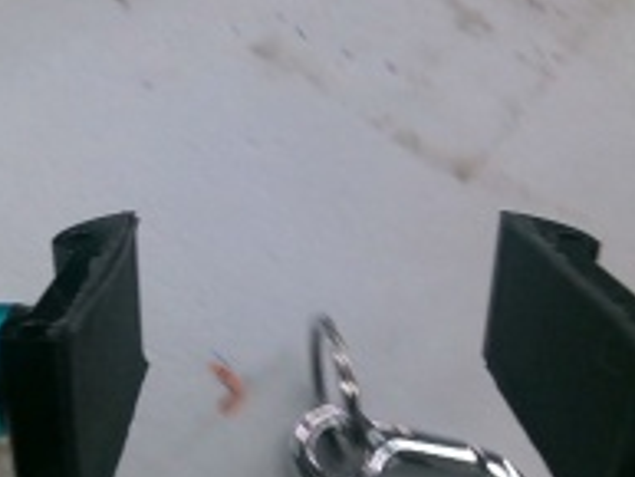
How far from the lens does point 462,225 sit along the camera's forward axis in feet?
0.613

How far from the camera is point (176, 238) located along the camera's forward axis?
6.48 inches

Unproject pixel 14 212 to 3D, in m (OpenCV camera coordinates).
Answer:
(-0.070, -0.006, 0.159)

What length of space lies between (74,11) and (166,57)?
0.110 ft

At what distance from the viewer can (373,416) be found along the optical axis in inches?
5.84

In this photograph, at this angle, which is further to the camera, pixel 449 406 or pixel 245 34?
pixel 245 34

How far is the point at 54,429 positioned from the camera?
0.233 ft

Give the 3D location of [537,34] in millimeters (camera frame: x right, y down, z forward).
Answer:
(74, -69, 250)

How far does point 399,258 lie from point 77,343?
4.45 inches

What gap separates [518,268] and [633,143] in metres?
0.141

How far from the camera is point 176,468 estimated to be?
0.132m

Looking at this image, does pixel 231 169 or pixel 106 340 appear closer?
pixel 106 340

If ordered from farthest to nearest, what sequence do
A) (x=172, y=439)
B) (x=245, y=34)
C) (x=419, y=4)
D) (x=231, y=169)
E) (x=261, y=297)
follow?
(x=419, y=4), (x=245, y=34), (x=231, y=169), (x=261, y=297), (x=172, y=439)

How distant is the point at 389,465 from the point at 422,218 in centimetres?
6.8

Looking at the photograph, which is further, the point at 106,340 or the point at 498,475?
the point at 498,475

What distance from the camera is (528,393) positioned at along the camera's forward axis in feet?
0.323

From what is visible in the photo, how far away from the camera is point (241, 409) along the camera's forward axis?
143 millimetres

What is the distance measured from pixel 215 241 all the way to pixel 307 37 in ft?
0.283

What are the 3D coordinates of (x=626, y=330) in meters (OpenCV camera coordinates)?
(0.032, 0.010, 0.078)

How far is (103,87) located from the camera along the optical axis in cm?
19.0

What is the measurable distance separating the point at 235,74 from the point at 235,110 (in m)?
0.016

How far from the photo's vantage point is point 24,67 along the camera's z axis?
0.189 metres

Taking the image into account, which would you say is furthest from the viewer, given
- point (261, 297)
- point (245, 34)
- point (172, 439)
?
point (245, 34)
